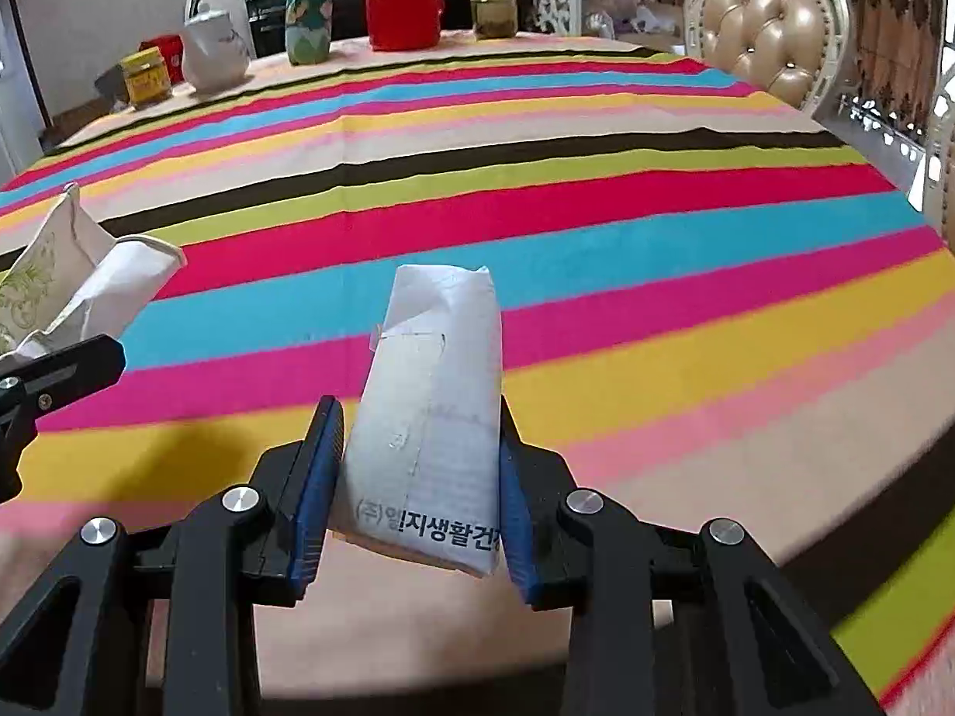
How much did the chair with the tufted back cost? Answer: I can't tell the chair's price from this photo.
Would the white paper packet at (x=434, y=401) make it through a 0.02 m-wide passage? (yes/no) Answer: No.
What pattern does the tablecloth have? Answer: Multicoloured stripes
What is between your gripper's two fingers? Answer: A white paper packet with Korean text
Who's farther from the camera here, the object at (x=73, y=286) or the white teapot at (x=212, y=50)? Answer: The white teapot.
